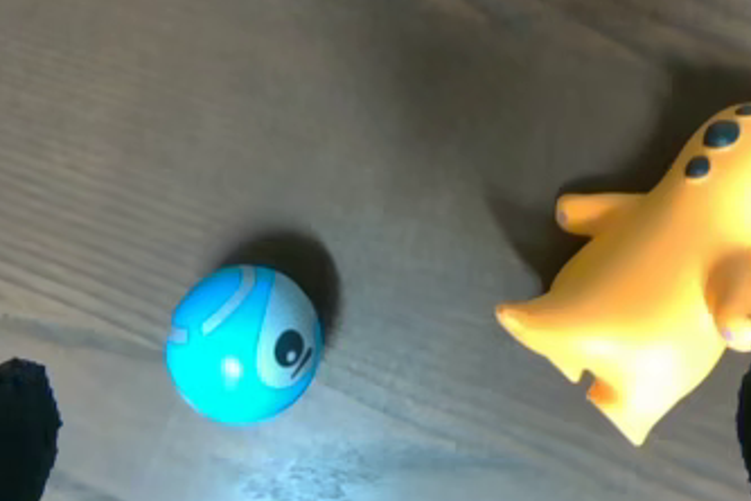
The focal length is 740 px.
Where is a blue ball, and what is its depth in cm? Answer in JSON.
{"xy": [244, 337], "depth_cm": 26.1}
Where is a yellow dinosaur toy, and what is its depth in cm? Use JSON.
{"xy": [657, 299], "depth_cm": 25.6}
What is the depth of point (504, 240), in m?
0.320
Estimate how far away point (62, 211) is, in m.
0.330
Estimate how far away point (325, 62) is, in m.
0.337
